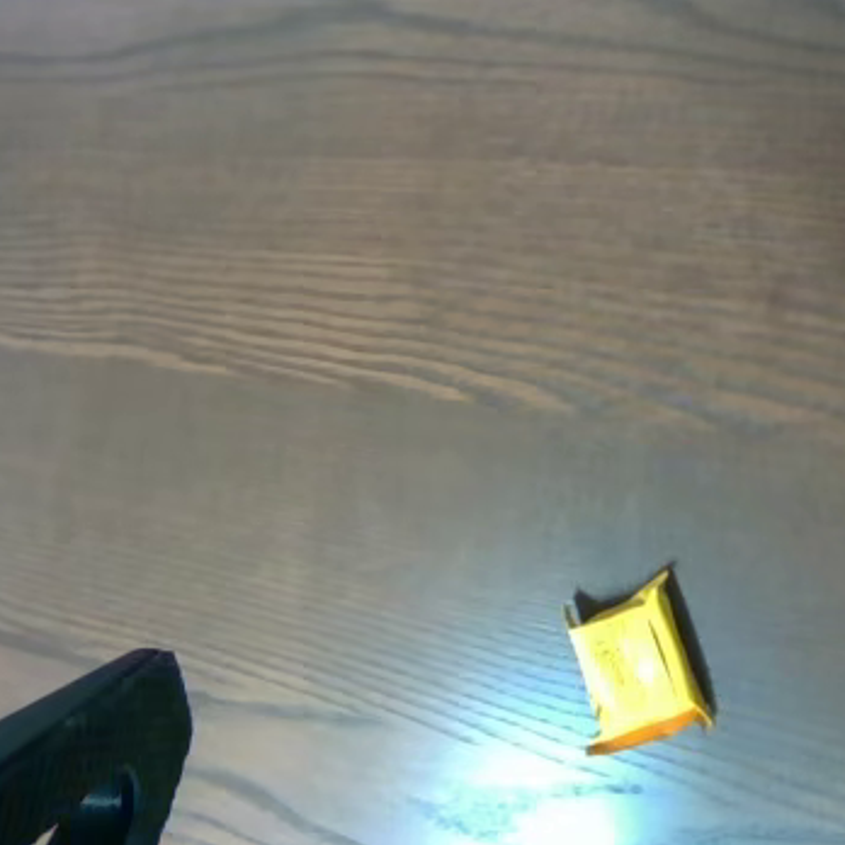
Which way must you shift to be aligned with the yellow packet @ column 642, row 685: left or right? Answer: Right
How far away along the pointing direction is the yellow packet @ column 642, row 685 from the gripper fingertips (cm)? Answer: 20.6 cm
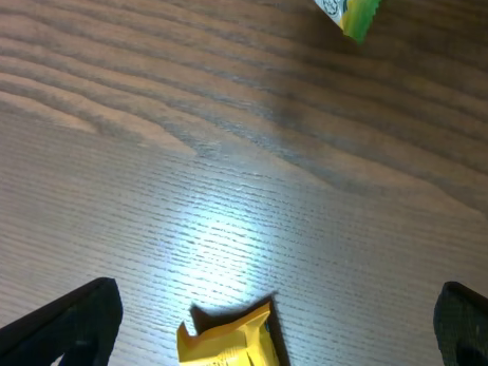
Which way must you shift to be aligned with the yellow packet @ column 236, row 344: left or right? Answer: Left
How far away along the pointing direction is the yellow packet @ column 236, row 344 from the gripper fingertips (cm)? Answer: 5.6 cm
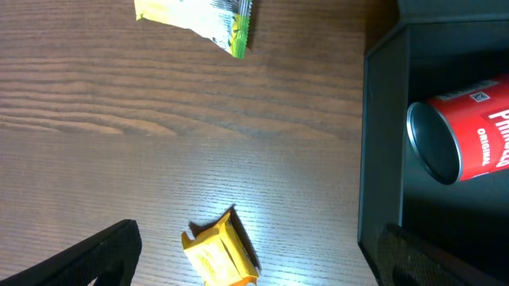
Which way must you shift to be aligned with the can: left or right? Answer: Right
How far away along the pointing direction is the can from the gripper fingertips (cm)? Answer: 8.8 cm
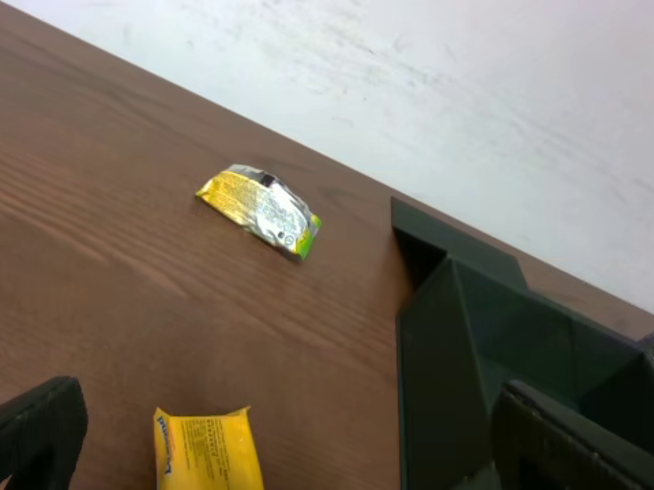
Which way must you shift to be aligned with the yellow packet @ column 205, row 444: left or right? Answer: Left
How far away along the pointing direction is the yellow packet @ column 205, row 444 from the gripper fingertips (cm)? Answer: 8.2 cm
